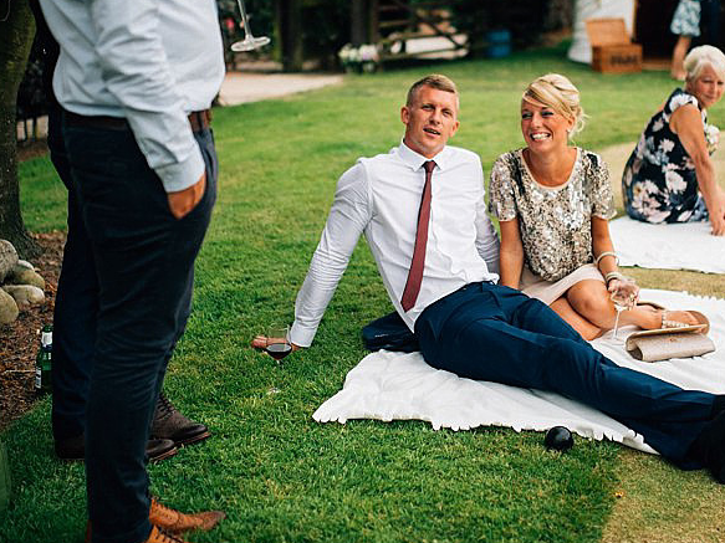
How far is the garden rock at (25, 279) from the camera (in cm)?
495.3
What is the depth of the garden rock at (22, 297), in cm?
478.5
